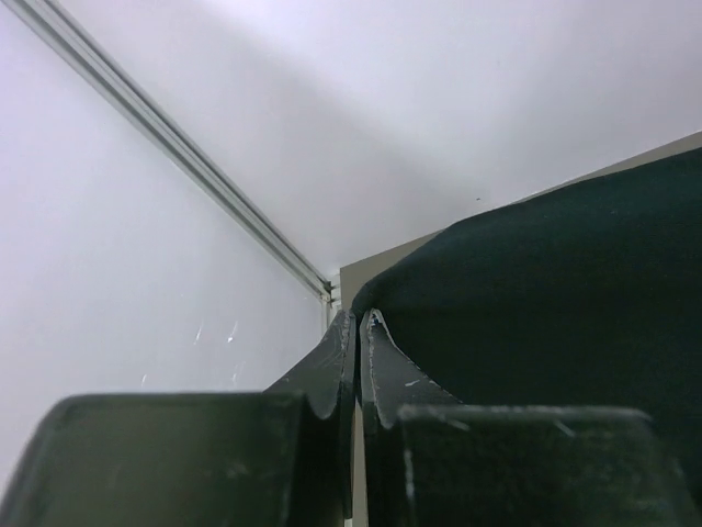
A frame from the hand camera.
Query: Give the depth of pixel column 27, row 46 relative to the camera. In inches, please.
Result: 17.1 inches from the camera.
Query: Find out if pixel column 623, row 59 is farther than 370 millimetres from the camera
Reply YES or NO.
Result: YES.
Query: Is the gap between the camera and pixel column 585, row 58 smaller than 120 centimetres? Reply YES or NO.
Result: YES.
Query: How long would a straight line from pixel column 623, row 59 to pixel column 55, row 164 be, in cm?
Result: Straight line: 68.1 centimetres.
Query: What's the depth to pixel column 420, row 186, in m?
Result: It's 0.696 metres away.
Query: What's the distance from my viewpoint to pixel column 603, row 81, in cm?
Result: About 57.4 centimetres.
